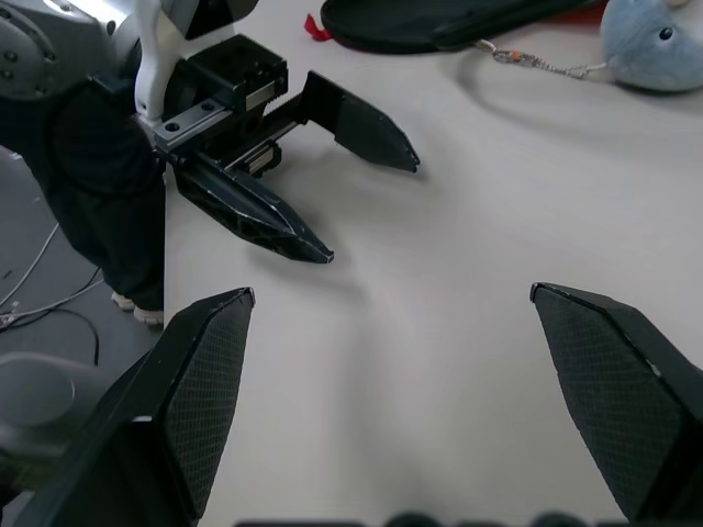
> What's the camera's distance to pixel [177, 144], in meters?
0.184
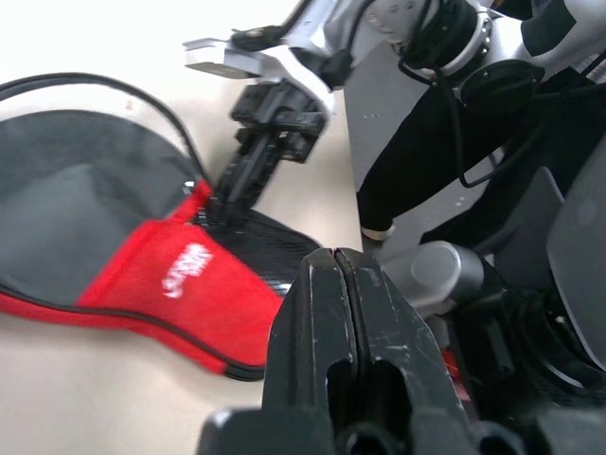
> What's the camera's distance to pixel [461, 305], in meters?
0.420
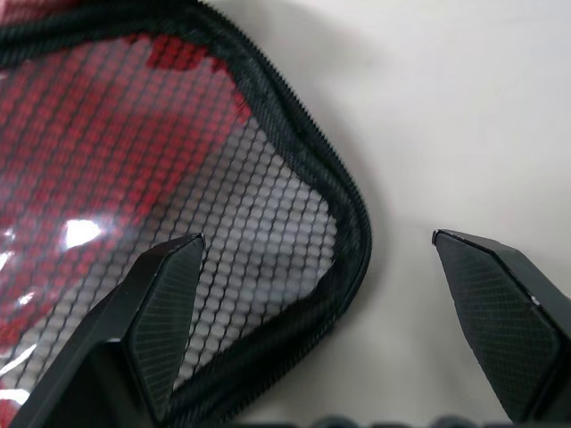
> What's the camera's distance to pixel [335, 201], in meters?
0.119
